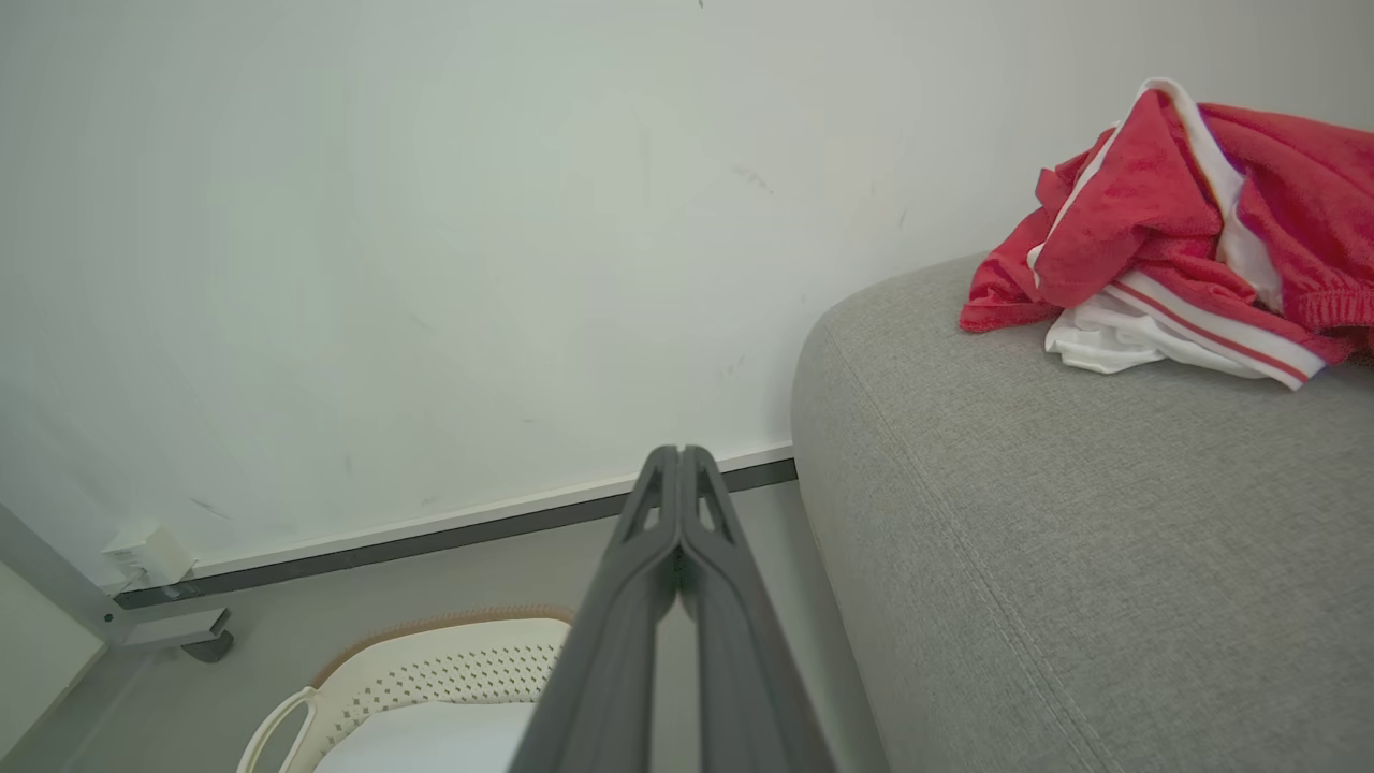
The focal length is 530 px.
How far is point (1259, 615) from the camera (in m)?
0.17
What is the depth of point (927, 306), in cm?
40.5
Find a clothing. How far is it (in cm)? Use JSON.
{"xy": [1159, 224], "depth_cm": 25.0}
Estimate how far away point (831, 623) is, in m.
0.59
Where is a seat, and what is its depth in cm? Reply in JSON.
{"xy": [1072, 516], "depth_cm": 23.2}
